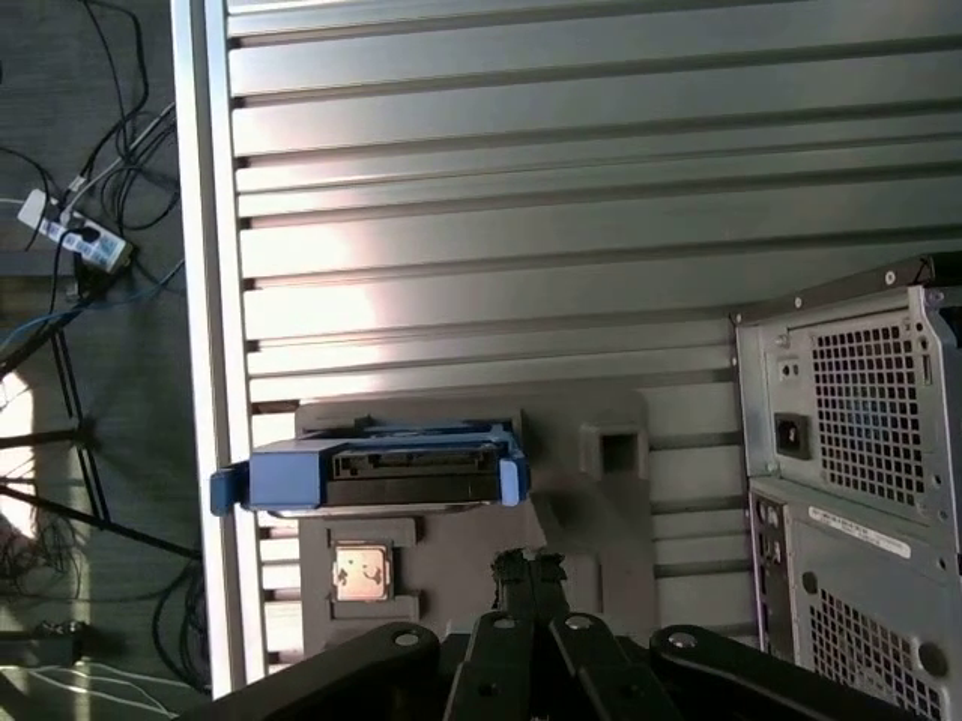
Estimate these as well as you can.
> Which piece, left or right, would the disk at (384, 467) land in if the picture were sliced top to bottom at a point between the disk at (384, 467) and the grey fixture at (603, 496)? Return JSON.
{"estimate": "left"}
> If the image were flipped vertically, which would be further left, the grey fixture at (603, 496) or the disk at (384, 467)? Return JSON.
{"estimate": "the disk"}
